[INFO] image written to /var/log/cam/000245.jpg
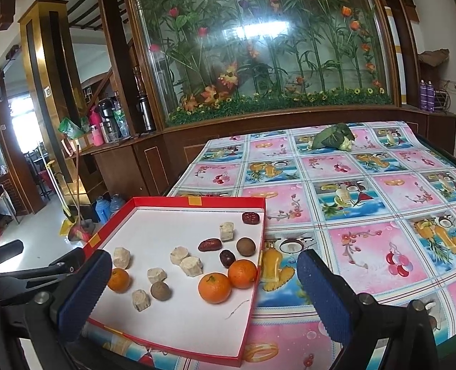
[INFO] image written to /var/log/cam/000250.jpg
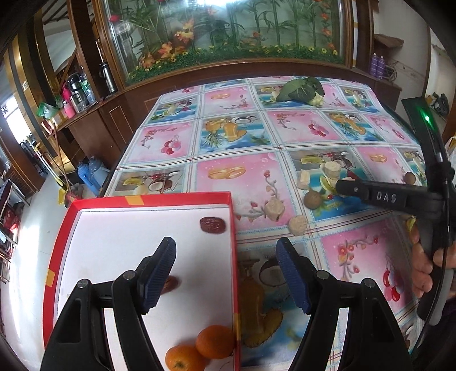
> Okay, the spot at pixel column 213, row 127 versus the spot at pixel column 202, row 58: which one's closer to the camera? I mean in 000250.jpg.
the spot at pixel column 213, row 127
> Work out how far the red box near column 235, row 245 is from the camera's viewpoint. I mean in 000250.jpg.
~0.5 ft
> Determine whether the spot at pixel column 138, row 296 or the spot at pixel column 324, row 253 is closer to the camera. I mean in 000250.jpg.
the spot at pixel column 138, row 296
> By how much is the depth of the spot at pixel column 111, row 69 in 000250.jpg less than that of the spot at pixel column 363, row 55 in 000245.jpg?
1.0 ft
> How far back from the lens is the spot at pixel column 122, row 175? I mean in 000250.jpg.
~0.9 ft
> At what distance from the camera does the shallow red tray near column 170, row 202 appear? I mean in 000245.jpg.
~1.3 ft
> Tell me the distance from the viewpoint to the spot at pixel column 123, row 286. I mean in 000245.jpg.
~0.7 ft
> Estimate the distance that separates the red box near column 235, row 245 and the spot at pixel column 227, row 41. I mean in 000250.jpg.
~4.3 ft
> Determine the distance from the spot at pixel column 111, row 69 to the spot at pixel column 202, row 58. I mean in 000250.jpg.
~2.3 ft
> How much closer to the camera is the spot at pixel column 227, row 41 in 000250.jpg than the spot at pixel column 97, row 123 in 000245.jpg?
2.5 ft
